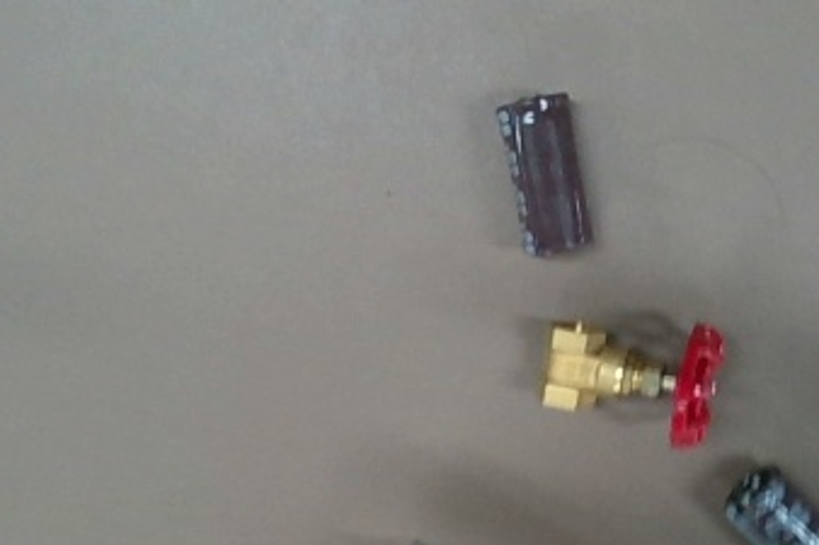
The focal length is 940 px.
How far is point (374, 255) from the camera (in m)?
0.41
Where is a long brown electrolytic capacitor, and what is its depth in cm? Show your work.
Position in the image: (546, 175)
Endpoints: (531, 98), (560, 255)
Apparent size = √((560 − 531)² + (255 − 98)²) = 160 px
Actual size ≈ 6.3 cm
Depth = focal length × actual size ÷ apparent size = 940 × 6.3 ÷ 160 = 37.0 cm
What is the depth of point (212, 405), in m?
0.43
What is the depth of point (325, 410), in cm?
43.0
